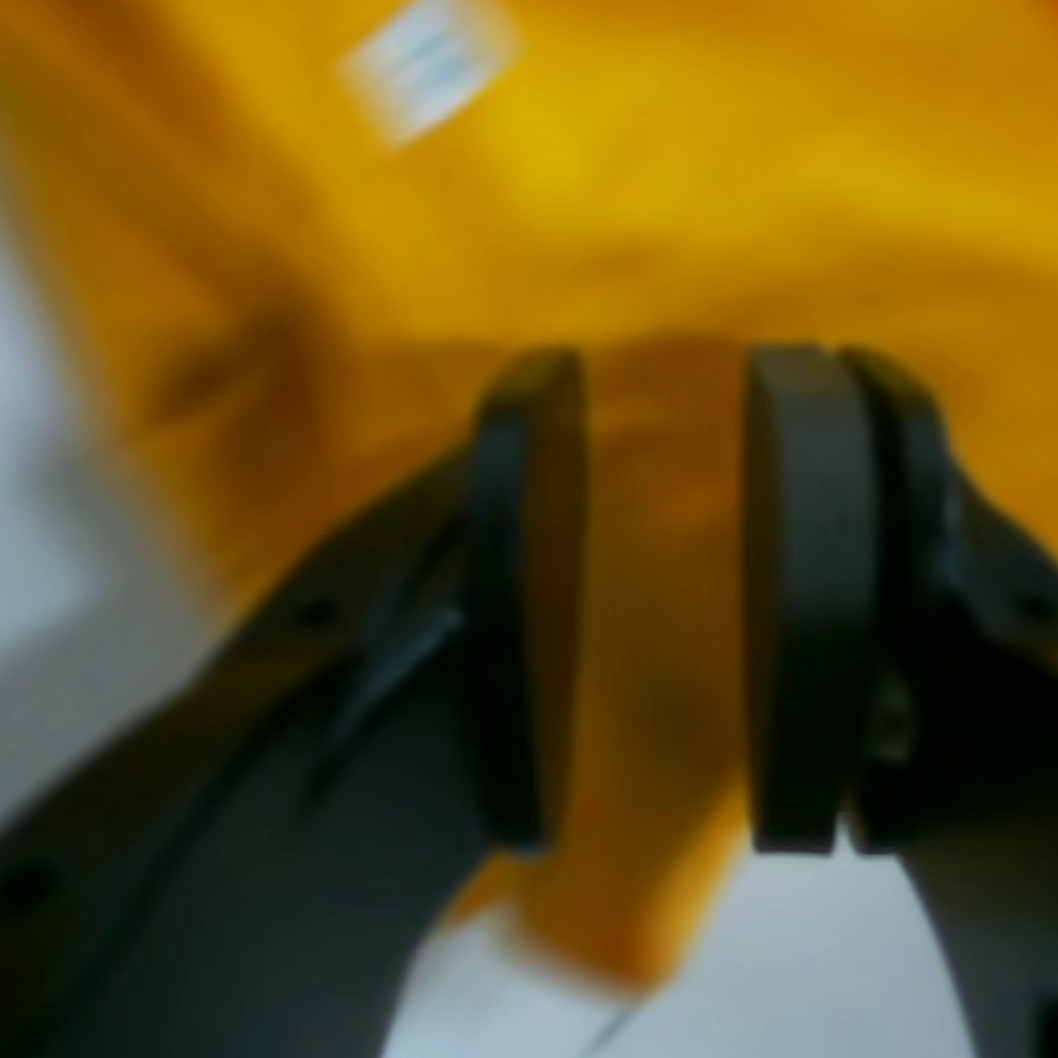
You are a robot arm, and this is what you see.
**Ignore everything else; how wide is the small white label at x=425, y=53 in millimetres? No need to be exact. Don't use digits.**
fourteen millimetres

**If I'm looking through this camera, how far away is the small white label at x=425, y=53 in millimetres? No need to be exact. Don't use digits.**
one hundred thirty-six millimetres

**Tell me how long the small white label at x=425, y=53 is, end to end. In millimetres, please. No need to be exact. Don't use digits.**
twenty millimetres

